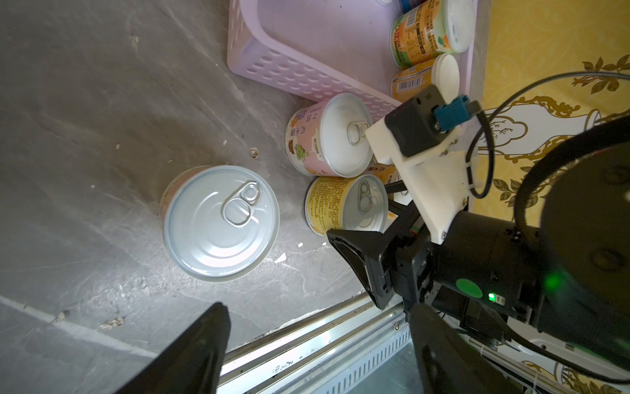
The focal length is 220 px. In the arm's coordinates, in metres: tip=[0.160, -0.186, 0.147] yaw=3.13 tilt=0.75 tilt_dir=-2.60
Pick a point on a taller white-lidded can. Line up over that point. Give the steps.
Taller white-lidded can: pixel (326, 146)
Spot straight below the gripper: (245, 255)
Offset right in the picture: about 0.079 m
Offset up in the picture: about 0.077 m
Picture right, in the arm's axes = (cos(yaw), sin(yaw)) = (cos(3.13), sin(3.13)) = (-1.000, 0.012)
Picture up, in the arm's axes = (-sin(yaw), cos(yaw)) = (-0.012, -1.000)
Move = offset right * picture right + offset up * picture up = 0.079 * (-1.000, 0.012) + 0.077 * (-0.012, -1.000) = (-0.080, -0.076) m
Target = tip + move = (0.160, -0.186) + (-0.080, -0.076) = (0.080, -0.262) m
Distance to move = sqrt((-0.080)^2 + (-0.076)^2) = 0.110 m
Already lined up (within 0.02 m)? 0.110 >= 0.02, so no
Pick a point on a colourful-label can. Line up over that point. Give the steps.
Colourful-label can: pixel (346, 203)
Spot straight below the gripper: (245, 255)
Offset right in the picture: about 0.103 m
Offset up in the picture: about 0.026 m
Picture right, in the arm's axes = (cos(yaw), sin(yaw)) = (cos(3.13), sin(3.13)) = (-1.000, 0.012)
Picture up, in the arm's axes = (-sin(yaw), cos(yaw)) = (-0.012, -1.000)
Move = offset right * picture right + offset up * picture up = 0.103 * (-1.000, 0.012) + 0.026 * (-0.012, -1.000) = (-0.103, -0.025) m
Target = tip + move = (0.160, -0.186) + (-0.103, -0.025) = (0.057, -0.211) m
Distance to move = sqrt((-0.103)^2 + (-0.025)^2) = 0.106 m
Already lined up (within 0.02 m)? 0.106 >= 0.02, so no
